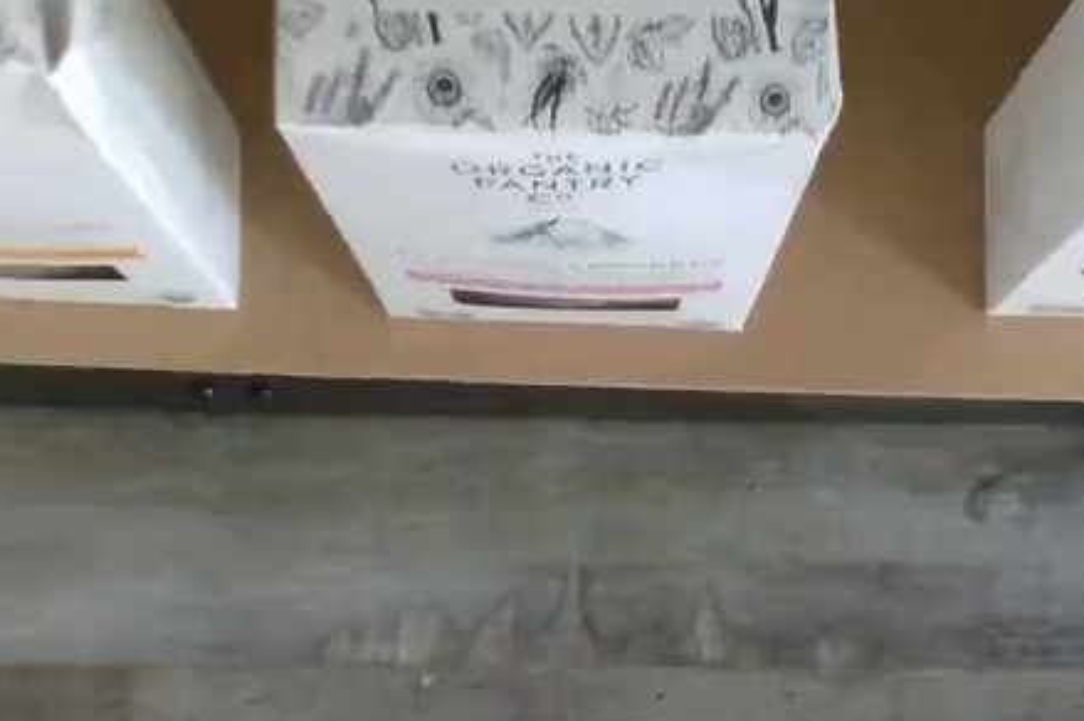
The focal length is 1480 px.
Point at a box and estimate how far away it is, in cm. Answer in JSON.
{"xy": [544, 129], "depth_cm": 32.1}
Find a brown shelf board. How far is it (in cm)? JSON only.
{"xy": [872, 295], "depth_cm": 50.4}
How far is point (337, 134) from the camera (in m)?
0.323
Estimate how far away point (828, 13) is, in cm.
32.0
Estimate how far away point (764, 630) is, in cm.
56.1
